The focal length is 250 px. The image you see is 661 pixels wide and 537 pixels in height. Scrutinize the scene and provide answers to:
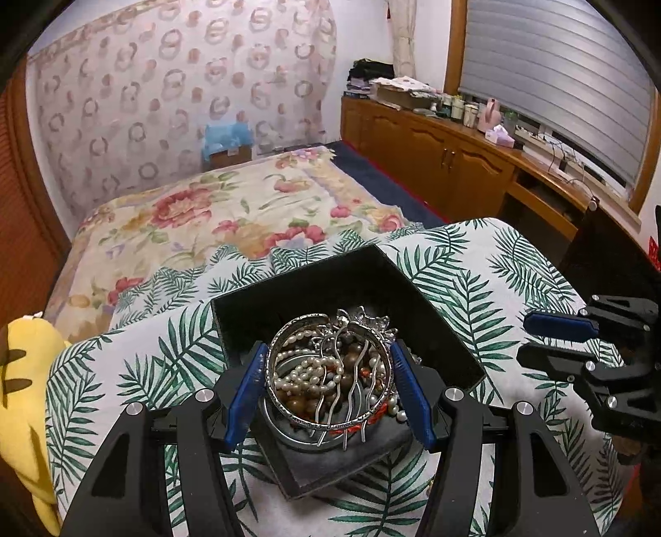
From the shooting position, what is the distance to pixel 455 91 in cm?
128.6

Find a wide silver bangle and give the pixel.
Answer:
(331, 424)

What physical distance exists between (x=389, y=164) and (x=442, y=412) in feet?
5.969

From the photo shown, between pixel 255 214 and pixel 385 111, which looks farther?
pixel 385 111

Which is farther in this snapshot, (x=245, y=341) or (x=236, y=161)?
(x=236, y=161)

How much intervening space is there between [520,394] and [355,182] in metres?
0.993

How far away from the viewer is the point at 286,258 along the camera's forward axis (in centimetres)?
63.6

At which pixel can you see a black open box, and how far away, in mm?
(417, 298), 164 mm

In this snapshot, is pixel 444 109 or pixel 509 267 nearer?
pixel 509 267

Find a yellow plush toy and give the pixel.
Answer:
[25, 372]

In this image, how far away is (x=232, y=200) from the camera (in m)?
0.893

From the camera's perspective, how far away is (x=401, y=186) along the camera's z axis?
99.5cm

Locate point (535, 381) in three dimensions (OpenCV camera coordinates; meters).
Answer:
(0.195, 0.095, 0.169)

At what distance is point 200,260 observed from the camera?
24.63 inches

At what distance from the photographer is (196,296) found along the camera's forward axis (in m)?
0.483

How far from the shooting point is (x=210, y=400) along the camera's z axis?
2.82 inches

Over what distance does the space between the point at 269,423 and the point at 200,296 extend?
410 millimetres

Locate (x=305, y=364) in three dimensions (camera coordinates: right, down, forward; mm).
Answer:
(-17, 56, 164)

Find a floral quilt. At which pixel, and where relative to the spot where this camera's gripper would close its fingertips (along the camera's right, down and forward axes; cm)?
(231,207), offset (-36.2, -30.8, 73.0)

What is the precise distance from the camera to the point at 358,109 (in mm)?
1651

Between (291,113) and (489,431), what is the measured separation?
6.890ft
